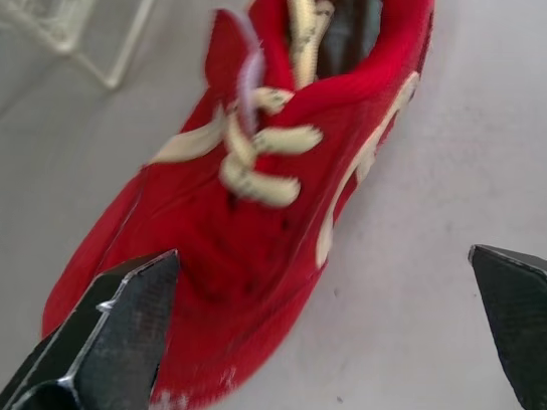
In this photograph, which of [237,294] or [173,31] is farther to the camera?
[173,31]

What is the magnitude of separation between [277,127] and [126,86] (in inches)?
3.26

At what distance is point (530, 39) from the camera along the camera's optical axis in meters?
0.147

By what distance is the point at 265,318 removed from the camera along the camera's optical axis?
0.109 m

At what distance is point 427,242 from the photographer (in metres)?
0.140

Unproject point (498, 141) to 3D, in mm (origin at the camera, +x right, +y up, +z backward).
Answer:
(83, 23, -143)

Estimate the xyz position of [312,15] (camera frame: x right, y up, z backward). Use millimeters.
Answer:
(11, 54, -115)

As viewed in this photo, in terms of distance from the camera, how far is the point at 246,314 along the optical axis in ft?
0.353

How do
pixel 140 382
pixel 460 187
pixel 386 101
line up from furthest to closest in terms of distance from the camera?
1. pixel 460 187
2. pixel 386 101
3. pixel 140 382

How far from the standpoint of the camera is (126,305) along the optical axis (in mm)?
71

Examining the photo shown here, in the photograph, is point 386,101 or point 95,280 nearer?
point 95,280

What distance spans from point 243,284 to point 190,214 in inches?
0.95

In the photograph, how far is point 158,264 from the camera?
8.6 centimetres

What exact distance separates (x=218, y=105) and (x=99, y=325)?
0.070 m

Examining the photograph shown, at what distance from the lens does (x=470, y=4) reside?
15.0 cm

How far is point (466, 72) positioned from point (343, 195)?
0.077 metres

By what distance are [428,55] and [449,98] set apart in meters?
0.018

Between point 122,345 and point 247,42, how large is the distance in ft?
0.262

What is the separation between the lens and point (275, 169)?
4.00 inches

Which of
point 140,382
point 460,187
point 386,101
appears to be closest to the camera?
point 140,382

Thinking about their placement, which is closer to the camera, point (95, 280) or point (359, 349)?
point (95, 280)

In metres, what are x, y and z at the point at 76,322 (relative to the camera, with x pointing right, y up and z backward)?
(-0.032, -0.019, -0.064)

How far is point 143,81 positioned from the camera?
6.13 inches
